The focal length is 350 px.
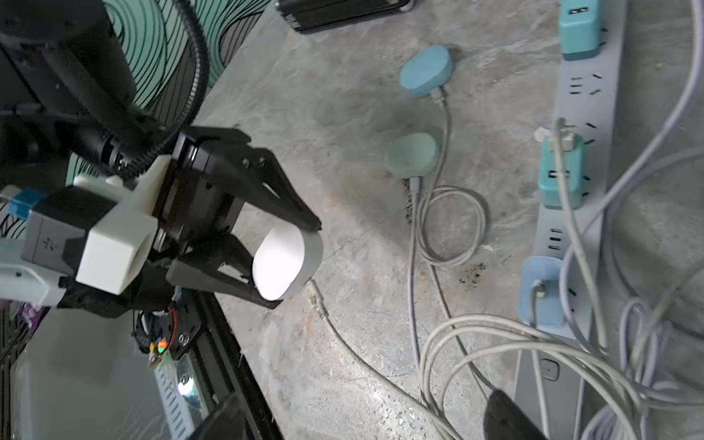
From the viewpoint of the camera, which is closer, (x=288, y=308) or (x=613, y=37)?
(x=613, y=37)

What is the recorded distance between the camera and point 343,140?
17.95 inches

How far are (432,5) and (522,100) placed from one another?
185mm

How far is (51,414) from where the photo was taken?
63.2 centimetres

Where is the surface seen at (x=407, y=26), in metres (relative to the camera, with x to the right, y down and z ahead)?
(0.074, -0.237, 0.452)

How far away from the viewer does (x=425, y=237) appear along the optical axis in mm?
362

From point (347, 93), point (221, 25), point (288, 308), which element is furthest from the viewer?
point (221, 25)

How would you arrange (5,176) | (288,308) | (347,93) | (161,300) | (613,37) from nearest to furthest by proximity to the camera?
1. (5,176)
2. (613,37)
3. (288,308)
4. (347,93)
5. (161,300)

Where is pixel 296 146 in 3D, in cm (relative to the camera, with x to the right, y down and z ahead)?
(-7.8, -9.9, 49.8)

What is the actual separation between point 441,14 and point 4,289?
1.892ft

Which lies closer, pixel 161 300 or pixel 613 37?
pixel 613 37

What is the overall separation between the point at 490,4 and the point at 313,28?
10.18 inches

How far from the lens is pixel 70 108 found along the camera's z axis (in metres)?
0.228

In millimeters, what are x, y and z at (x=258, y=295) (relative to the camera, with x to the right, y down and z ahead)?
(-68, 51, 259)

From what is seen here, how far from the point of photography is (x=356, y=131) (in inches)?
17.63

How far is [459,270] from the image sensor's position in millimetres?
336

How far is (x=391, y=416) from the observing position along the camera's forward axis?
33.2 cm

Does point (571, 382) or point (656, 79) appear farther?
point (656, 79)

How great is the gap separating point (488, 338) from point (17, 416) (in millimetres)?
899

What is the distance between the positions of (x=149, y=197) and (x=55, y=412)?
667 millimetres

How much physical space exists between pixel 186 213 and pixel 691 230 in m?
0.363

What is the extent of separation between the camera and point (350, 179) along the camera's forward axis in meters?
0.433

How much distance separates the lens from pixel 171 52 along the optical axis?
2.068 ft
